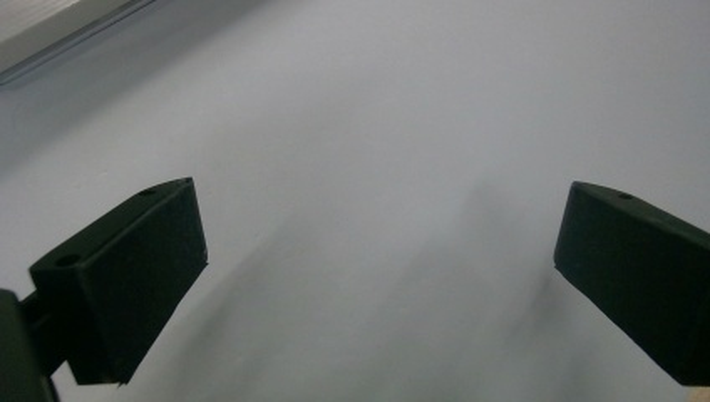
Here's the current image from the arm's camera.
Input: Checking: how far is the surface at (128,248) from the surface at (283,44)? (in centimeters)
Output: About 12.4 cm, straight-line.
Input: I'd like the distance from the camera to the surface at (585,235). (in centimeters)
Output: 8.2 cm or so.
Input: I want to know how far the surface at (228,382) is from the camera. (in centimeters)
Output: 10.1 cm or so.
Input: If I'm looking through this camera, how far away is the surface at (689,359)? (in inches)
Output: Roughly 2.5 in from the viewpoint.
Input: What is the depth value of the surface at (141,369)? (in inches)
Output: 4.0 in or so.
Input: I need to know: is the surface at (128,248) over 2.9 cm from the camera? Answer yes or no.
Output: Yes
